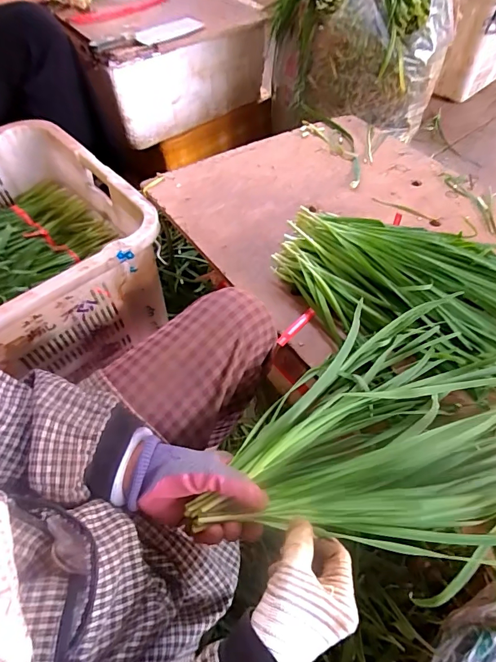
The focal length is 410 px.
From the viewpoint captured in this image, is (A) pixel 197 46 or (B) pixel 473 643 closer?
(B) pixel 473 643

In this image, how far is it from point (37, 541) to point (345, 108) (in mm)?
1035

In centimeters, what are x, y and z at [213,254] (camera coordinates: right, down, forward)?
(-4.9, -11.5, 63.6)

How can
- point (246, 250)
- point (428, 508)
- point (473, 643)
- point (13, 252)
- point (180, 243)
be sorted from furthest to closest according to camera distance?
1. point (180, 243)
2. point (13, 252)
3. point (246, 250)
4. point (473, 643)
5. point (428, 508)

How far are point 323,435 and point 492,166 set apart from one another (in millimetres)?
1355

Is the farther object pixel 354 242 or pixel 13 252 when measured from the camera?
pixel 13 252

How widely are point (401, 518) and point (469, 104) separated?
5.668ft

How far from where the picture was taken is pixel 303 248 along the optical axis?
0.59 meters

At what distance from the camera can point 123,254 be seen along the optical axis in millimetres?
671

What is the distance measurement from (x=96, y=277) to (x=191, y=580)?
45.6 centimetres

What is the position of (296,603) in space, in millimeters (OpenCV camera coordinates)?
(37, 203, 297)

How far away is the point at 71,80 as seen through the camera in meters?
0.98

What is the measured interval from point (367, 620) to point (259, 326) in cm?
42.5

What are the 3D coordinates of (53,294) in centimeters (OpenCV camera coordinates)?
(-28.7, -5.2, 64.3)

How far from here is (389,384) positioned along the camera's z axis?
47.2cm

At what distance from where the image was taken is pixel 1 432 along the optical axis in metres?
0.36

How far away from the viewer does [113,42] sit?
0.97m

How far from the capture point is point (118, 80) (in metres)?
1.05

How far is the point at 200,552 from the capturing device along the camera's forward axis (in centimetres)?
41.9

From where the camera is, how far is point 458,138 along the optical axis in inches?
57.05

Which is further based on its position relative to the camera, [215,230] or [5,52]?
[5,52]

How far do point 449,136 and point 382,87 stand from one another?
0.70 m

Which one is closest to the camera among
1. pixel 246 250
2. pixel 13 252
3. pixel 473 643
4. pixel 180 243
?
pixel 473 643
